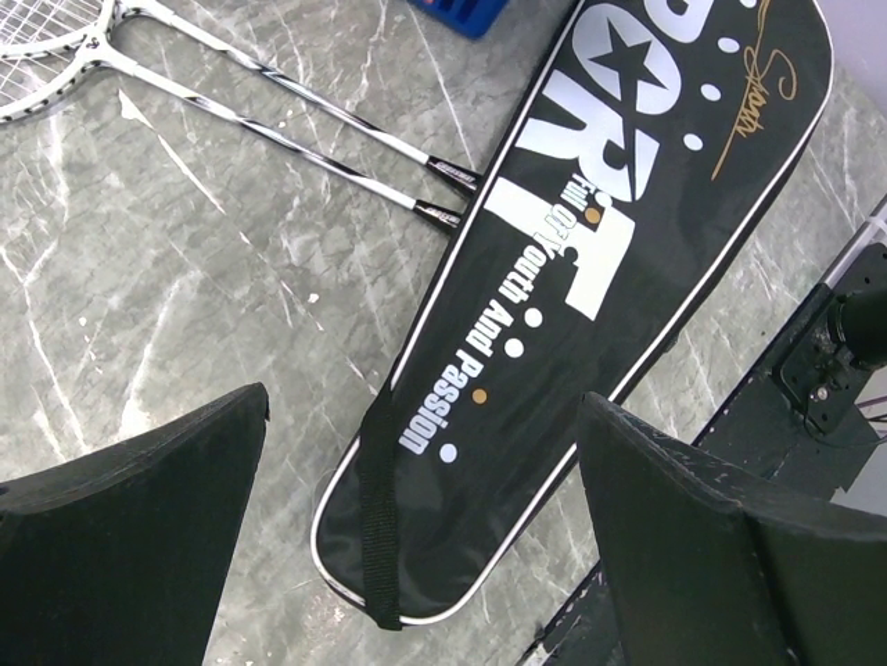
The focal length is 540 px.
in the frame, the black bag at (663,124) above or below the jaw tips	Above
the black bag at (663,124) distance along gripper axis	0.323 m
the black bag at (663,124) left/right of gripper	Right
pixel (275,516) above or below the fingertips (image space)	Below
